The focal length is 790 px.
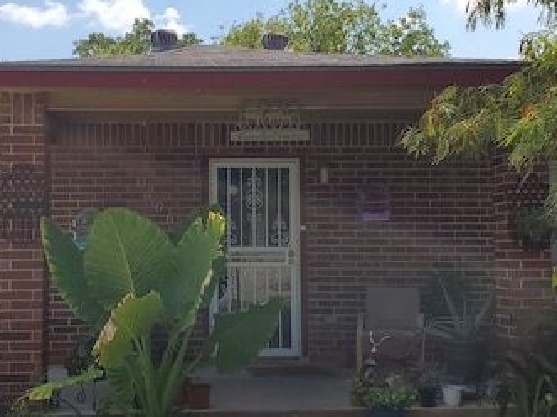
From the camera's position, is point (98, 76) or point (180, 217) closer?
point (98, 76)

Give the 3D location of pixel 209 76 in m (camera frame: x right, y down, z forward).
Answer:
(-0.51, -0.98, 5.77)

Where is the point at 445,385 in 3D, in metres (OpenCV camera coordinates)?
(1.31, 1.41, 6.40)

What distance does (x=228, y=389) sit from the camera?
6904mm

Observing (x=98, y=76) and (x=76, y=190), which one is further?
(x=76, y=190)

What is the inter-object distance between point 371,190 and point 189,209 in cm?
188

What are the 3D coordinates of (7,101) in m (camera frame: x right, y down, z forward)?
(-2.14, -0.85, 6.05)

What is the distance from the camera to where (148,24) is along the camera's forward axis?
125 feet

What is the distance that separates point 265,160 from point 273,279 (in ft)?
4.08

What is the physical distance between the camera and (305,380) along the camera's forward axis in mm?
7316

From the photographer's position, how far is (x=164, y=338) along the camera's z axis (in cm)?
741

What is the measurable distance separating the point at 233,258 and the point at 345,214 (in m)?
1.25

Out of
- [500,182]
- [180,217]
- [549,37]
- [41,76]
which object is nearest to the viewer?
[549,37]

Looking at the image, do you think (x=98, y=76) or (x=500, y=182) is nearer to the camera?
(x=98, y=76)

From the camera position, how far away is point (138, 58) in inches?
274

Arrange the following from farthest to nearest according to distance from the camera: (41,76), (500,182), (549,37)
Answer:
(500,182) → (41,76) → (549,37)

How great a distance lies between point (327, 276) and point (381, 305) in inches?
32.0

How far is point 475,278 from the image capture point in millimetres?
8313

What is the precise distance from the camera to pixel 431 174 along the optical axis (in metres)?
8.32

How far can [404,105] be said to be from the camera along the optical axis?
6.98m

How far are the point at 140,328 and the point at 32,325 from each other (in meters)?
1.33

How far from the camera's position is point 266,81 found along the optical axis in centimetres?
585

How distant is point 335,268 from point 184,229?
2477mm
